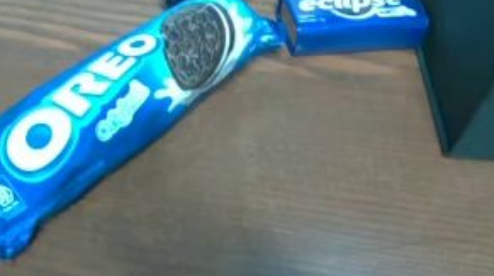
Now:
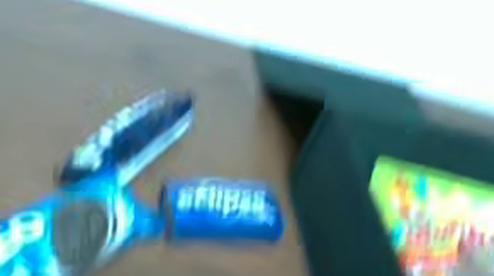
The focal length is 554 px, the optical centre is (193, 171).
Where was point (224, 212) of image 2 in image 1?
[355, 9]
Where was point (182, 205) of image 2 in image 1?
[305, 8]
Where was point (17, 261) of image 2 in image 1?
[132, 76]
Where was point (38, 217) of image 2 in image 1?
[146, 31]
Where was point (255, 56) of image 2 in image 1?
out of view
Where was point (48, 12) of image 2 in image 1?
out of view
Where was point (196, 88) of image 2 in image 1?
out of view
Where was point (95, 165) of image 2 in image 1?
out of view
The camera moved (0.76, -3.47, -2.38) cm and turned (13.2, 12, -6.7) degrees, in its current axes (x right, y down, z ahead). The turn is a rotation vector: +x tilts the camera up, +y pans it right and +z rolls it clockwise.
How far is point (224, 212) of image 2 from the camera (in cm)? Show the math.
Match in image 1: (355, 9)
Lens distortion: small
Without the rotation = (355, 9) rotated by (-13.2, -12, 6.7) degrees = (240, 157)
Disparity in y = 157 - 212 = -55 px
Pixels from centre = 157 - 171 = -14 px
Depth = (focal length * move down - pixels from centre * move ahead) / disparity = (554 * (-3.47) - (-14) * (-2.38)) / (-55) = (-1922.38 - 33.32) / (-55) = -1955.7 / (-55) = 35.6 cm
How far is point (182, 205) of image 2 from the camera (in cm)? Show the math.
Match in image 1: (305, 8)
Lens distortion: small
Without the rotation = (305, 8) rotated by (-13.2, -12, 6.7) degrees = (195, 149)
Disparity in y = 149 - 205 = -56 px
Pixels from centre = 149 - 171 = -22 px
Depth = (focal length * move down - pixels from centre * move ahead) / disparity = (554 * (-3.47) - (-22) * (-2.38)) / (-56) = (-1922.38 - 52.36) / (-56) = -1974.74 / (-56) = 35.3 cm
